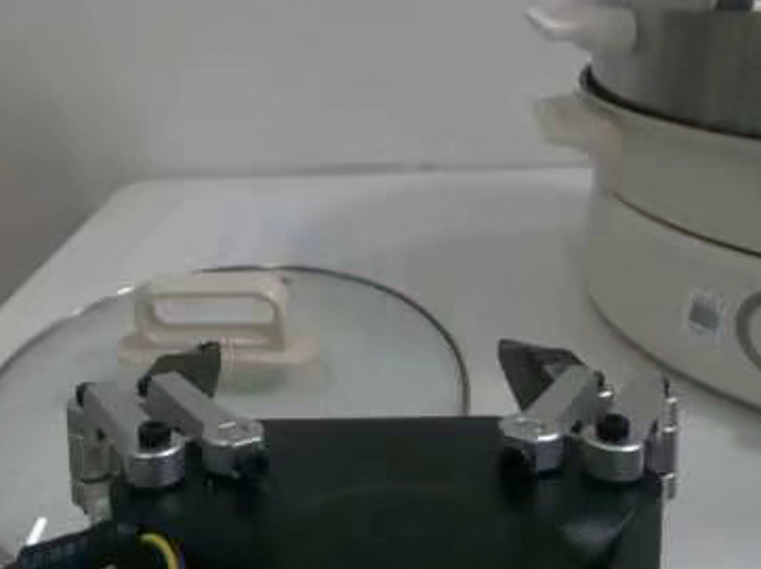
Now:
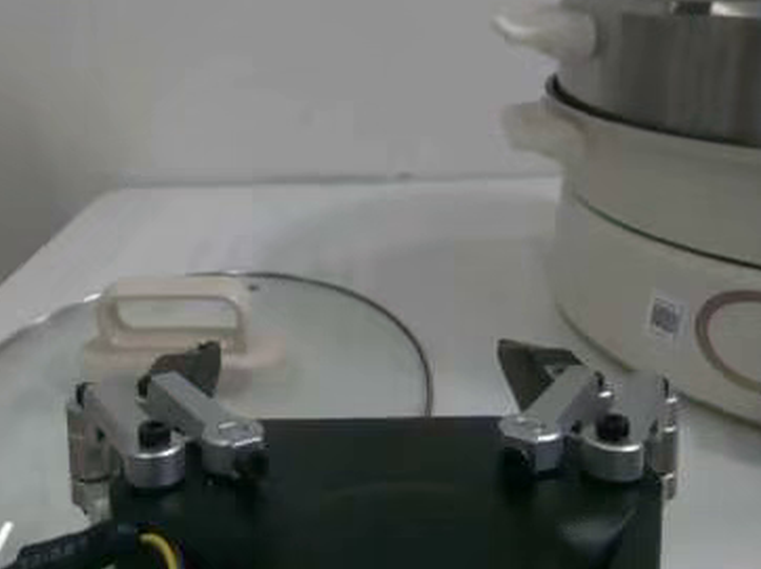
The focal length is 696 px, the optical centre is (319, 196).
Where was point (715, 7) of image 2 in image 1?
[757, 3]
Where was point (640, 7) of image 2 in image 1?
[679, 3]
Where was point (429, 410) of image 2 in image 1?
[463, 408]
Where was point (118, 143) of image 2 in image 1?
[141, 136]
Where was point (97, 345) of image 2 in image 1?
[133, 341]
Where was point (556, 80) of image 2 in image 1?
[590, 74]
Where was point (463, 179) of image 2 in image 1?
[486, 171]
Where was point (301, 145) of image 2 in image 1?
[323, 138]
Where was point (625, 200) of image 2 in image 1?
[662, 196]
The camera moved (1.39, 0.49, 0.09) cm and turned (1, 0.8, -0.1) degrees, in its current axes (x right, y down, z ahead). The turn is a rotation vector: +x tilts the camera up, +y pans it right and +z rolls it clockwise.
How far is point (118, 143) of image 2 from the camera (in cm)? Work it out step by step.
Match in image 1: (141, 136)
Lens distortion: small
Corrected for the turn = (141, 136) rotated by (-1, -0.8, 0.1) degrees = (131, 148)
Shift in x = 131 - 118 = 13 px
Pixels from centre = 131 - 319 = -188 px
Depth = (focal length · move right - pixels from centre · move ahead) / shift = (696 · 1.39 - (-188) · 0.09) / 13 = (967.44 - (-16.92)) / 13 = 984.36 / 13 = 75.7 cm
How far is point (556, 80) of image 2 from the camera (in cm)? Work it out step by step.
Match in image 1: (590, 74)
Lens distortion: small
Corrected for the turn = (590, 74) rotated by (-1, -0.8, 0.1) degrees = (578, 88)
Shift in x = 578 - 556 = 22 px
Pixels from centre = 578 - 319 = 259 px
Depth = (focal length · move right - pixels from centre · move ahead) / shift = (696 · 1.39 - 259 · 0.09) / 22 = (967.44 - 23.31) / 22 = 944.13 / 22 = 42.9 cm
